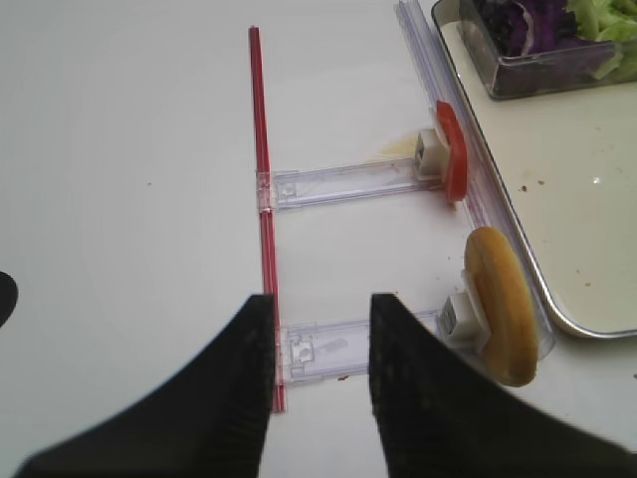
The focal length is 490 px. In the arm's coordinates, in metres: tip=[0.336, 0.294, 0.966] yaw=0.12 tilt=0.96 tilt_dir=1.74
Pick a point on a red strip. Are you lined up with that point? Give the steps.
Red strip: pixel (269, 259)
Spot straight below the gripper: (340, 455)
Error right in the picture ≈ -0.051 m
Error up in the picture ≈ 0.136 m
Picture right, in the arm's axes = (cos(yaw), sin(yaw)) = (cos(0.12), sin(0.12)) = (0.993, 0.120)
Picture up, in the arm's axes = (-sin(yaw), cos(yaw)) = (-0.120, 0.993)
Move = error right · picture right + error up · picture up = -0.051 · (0.993, 0.120) + 0.136 · (-0.120, 0.993) = (-0.067, 0.129) m
Target = tip + move = (0.336, 0.294) + (-0.067, 0.129) = (0.269, 0.423) m
Length of the move = √((-0.067)² + 0.129²) = 0.145 m
Lined up (within 0.02 m)? 0.145 ≥ 0.02, so no
